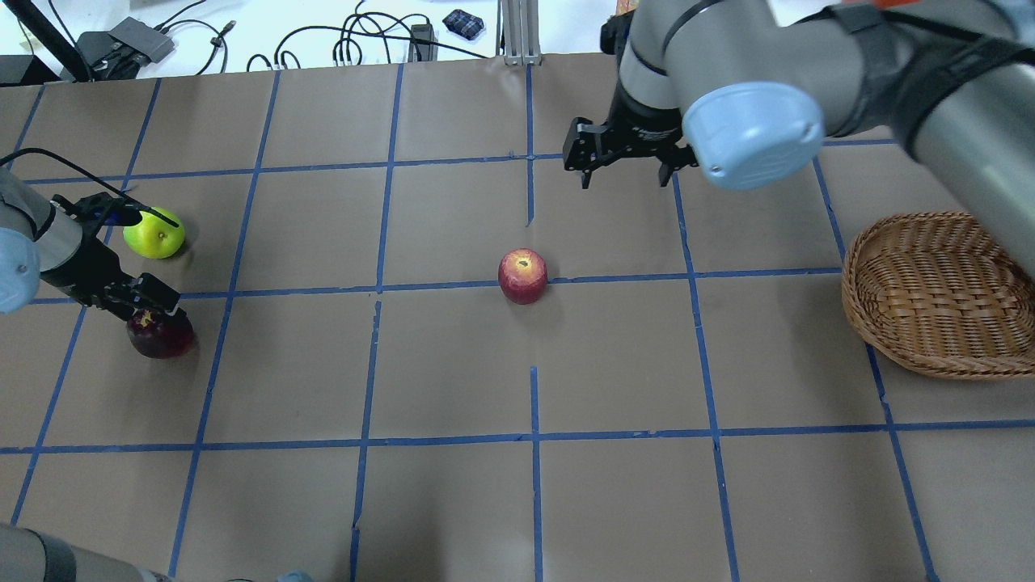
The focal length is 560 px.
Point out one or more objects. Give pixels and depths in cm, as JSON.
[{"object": "black monitor stand", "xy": [14, 70], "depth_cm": 117.1}, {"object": "aluminium frame post", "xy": [517, 38], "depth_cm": 100.7}, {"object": "dark blue small pouch", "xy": [465, 25], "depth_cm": 120.3}]
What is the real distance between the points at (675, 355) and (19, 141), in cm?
124.7
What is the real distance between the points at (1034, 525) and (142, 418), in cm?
121.3
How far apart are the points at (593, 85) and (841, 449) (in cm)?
71.9
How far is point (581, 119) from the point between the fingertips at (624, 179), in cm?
12.0
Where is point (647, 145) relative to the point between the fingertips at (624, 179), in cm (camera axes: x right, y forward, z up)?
-0.2, -12.8, 0.8
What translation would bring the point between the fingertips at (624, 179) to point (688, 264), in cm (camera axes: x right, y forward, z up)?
14.0, 21.6, -9.0
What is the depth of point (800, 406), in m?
0.783
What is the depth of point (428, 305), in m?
0.874
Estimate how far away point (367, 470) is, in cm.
77.5
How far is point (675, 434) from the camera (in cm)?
77.5
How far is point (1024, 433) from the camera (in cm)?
74.9
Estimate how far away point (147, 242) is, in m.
0.884
